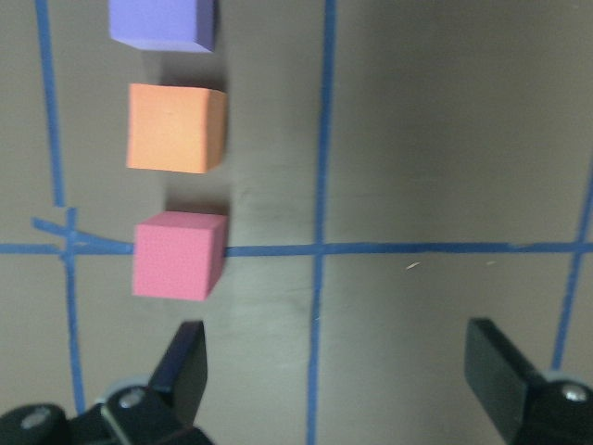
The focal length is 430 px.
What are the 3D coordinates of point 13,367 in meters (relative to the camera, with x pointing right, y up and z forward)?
(-0.289, -0.146, 0.429)

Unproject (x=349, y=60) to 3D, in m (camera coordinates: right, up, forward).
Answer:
(0.038, 0.134, 0.360)

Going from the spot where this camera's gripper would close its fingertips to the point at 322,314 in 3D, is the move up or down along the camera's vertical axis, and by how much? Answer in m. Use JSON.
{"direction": "down", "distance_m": 0.050}

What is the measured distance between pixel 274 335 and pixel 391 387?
12.8 cm

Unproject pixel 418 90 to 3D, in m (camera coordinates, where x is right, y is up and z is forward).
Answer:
(0.096, 0.110, 0.365)

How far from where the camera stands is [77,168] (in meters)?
0.383

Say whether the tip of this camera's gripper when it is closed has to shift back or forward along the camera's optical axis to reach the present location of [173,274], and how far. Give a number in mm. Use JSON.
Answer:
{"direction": "forward", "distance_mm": 192}

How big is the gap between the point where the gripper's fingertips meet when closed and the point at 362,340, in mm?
271

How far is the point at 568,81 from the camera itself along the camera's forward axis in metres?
0.362

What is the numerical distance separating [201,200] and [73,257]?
13.3cm

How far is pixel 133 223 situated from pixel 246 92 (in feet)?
0.512

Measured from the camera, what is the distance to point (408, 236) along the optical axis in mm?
394

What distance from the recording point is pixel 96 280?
15.98 inches

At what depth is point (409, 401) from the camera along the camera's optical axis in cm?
43.2

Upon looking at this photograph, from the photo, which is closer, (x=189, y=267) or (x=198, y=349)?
(x=198, y=349)

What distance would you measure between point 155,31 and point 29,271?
253 mm

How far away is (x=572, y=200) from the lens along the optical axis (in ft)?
1.266

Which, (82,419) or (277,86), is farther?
(277,86)

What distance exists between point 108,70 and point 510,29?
13.18 inches

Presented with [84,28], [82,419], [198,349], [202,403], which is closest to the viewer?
[82,419]

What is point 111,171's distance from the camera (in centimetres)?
38.2

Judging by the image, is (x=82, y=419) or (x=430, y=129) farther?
(x=430, y=129)

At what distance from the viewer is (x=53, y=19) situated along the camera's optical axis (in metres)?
0.356

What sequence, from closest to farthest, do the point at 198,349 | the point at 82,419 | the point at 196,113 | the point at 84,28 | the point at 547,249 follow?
the point at 82,419
the point at 198,349
the point at 196,113
the point at 84,28
the point at 547,249

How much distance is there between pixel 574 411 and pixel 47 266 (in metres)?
0.431

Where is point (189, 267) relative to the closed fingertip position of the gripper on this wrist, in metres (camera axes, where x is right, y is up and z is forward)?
(-0.104, 0.001, 0.191)

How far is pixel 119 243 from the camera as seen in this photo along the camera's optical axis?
39.7 cm
